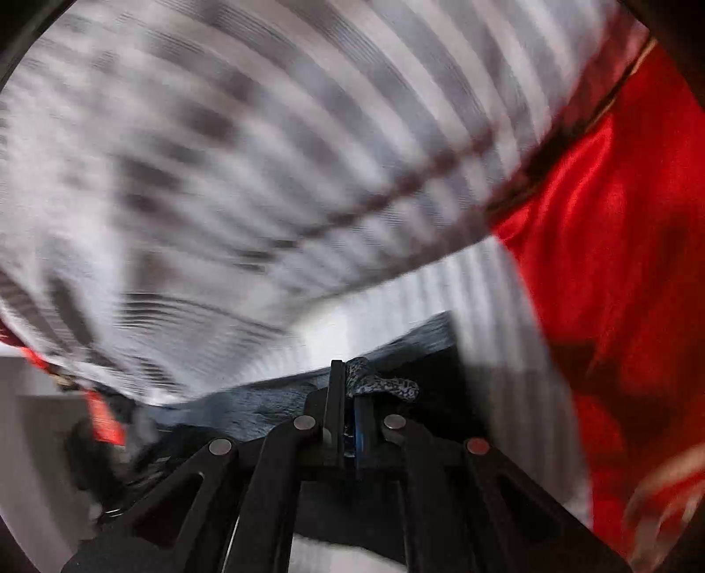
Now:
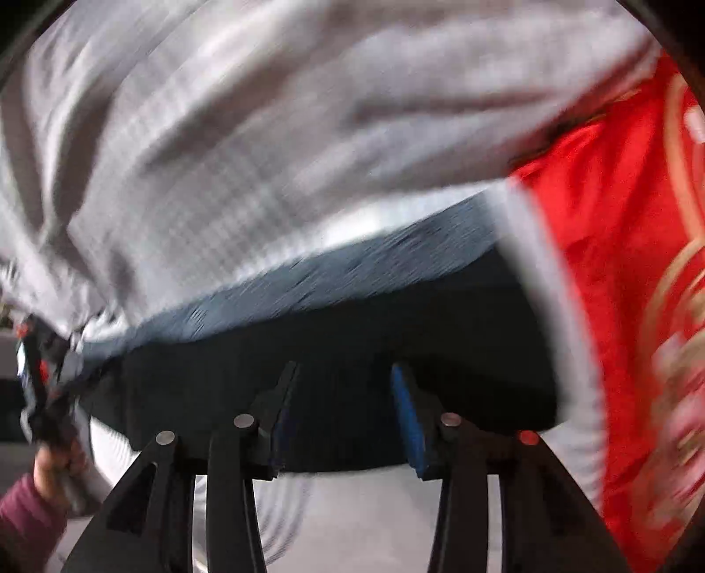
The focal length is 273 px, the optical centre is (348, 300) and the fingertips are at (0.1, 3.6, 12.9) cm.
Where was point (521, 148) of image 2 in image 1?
[501, 195]
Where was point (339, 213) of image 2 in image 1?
[307, 322]
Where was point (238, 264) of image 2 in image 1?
[240, 367]
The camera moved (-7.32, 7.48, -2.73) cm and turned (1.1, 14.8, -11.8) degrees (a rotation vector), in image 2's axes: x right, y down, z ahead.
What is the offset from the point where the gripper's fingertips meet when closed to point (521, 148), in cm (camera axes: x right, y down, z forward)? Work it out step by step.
Same point in image 1: (501, 195)
Lens distortion: too large to triangulate
Depth by eye ≈ 13.9 cm
Right of the camera ≈ 12.1 cm
Down from the camera ≈ -10.6 cm
From the fingertips = (right, down, depth) - fingertips = (12.1, -10.6, 13.9) - (0.1, 3.6, 12.9) = (12.0, -14.2, 1.0) cm
Between the fingers? no
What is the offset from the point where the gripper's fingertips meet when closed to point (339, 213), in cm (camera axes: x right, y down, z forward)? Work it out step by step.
Same point in image 1: (307, 322)
Lens distortion: small
Without the rotation = (307, 322) rotated by (-1.1, -14.8, 11.8) degrees = (226, 312)
Shift in x = 226 - 339 = -113 px
Pixels from centre = 226 - 348 = -122 px
Depth = (focal length * move right - pixels from centre * move ahead) / shift = (273 * (-7.32) - (-122) * (-2.73)) / (-113) = (-1998.36 - 333.06) / (-113) = -2331.42 / (-113) = 20.6 cm
Right of the camera ≈ -0.7 cm
Down from the camera ≈ -6.8 cm
From the fingertips = (right, down, depth) - fingertips = (-0.7, -6.8, 20.6) - (0.1, 3.6, 12.9) = (-0.8, -10.4, 7.7) cm
Between the fingers? no
